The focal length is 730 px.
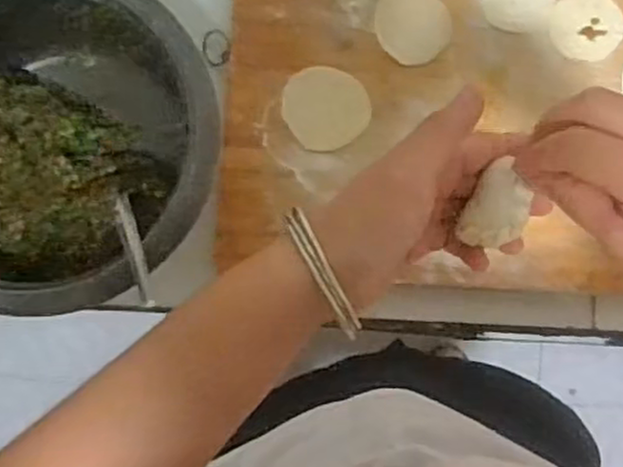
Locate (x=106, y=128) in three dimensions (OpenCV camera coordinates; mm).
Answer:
(-168, -89, 671)

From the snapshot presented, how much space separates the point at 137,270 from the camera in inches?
21.71

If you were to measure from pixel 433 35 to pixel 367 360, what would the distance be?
13.01 inches

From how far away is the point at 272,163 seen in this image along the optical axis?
638 millimetres

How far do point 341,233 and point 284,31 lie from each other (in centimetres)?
39.9

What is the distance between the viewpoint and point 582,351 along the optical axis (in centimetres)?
130.8

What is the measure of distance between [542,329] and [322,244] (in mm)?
430

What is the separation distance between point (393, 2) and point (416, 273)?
24.6 cm

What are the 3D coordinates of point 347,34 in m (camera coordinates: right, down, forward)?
(0.036, -0.177, 0.664)

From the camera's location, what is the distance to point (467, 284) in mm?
639

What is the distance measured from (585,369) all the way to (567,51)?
0.83 m

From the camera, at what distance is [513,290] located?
0.65 m

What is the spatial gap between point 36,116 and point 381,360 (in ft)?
1.26

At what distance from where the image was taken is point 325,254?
12.00 inches

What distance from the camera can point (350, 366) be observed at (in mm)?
757

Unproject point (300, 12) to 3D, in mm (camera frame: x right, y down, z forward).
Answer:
(-5, -194, 665)

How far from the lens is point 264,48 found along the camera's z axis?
66.0cm

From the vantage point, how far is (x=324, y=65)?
652mm
